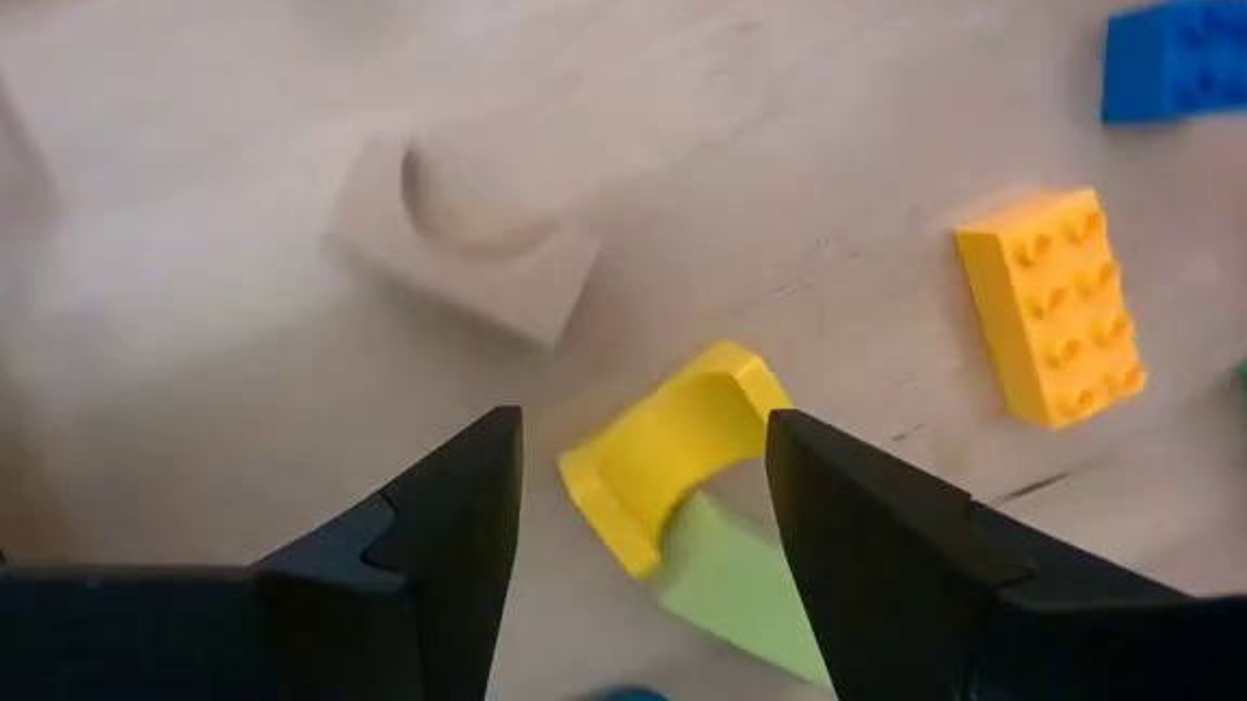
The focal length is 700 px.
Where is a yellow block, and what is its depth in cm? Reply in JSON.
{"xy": [1042, 269], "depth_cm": 19.4}
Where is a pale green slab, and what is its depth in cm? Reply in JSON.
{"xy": [724, 583], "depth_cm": 18.6}
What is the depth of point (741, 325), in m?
0.21
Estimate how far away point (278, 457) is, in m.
0.19
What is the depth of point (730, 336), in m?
0.21
